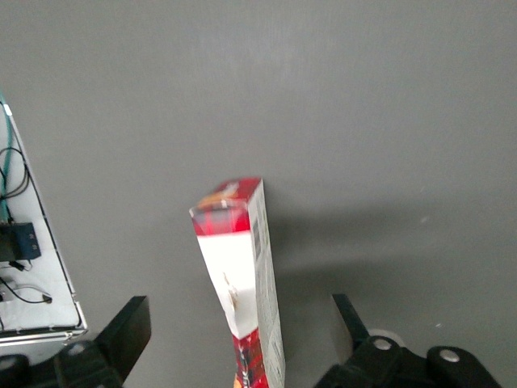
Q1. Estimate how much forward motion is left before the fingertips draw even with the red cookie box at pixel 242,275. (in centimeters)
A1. approx. 5.0cm

